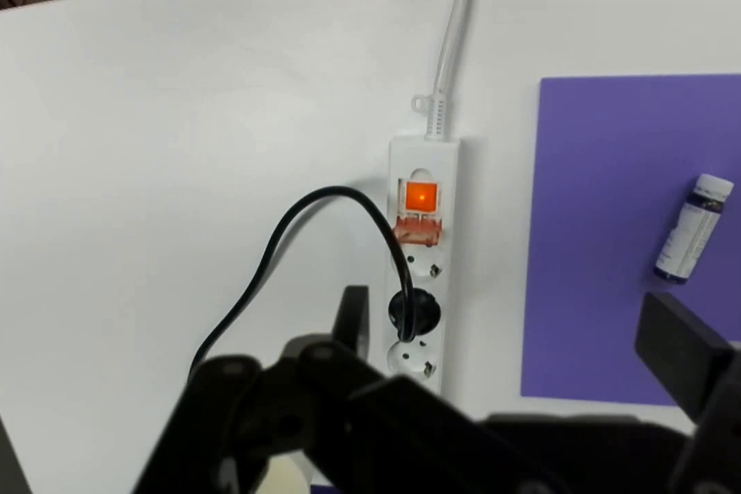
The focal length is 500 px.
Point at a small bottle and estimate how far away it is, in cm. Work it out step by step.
Position in the image: (687, 237)
Endpoints: (667, 278), (718, 177)
Apparent size = sqrt((718 - 667)**2 + (278 - 177)**2) = 113 px
Physical size ~ 7.8 cm
Depth = focal length * physical size / apparent size = 500 * 7.8 / 113 = 34.5 cm
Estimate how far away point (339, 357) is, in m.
0.114
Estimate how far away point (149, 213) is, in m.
0.424
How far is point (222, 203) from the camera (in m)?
0.414
